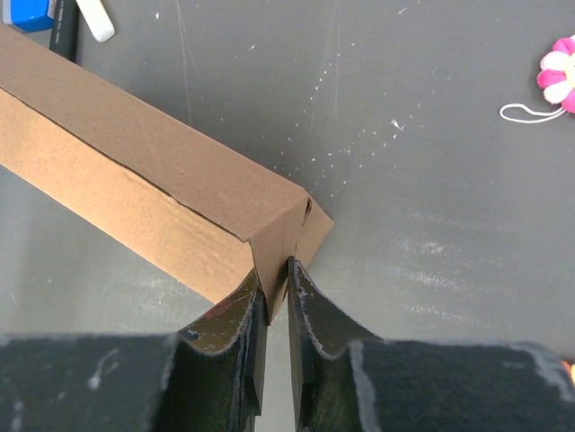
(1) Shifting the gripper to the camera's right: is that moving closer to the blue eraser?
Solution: no
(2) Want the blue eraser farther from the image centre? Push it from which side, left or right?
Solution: right
